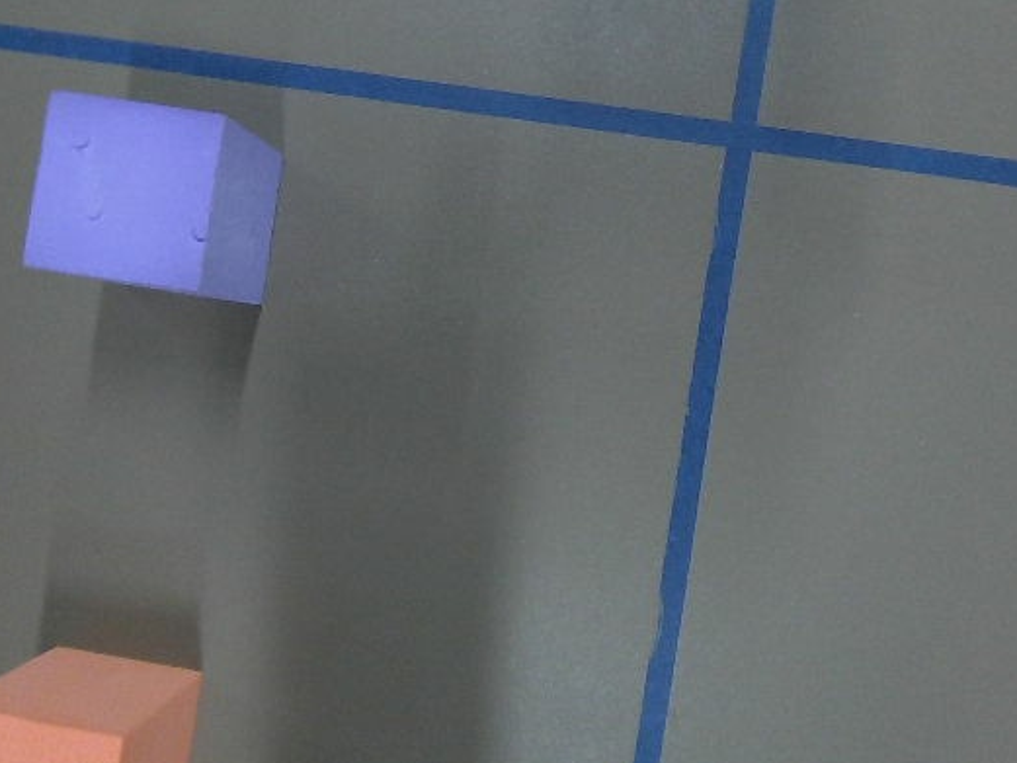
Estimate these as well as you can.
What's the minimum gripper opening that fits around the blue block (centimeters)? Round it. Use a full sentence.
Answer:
To grasp the blue block, the gripper must open about 8 centimeters.
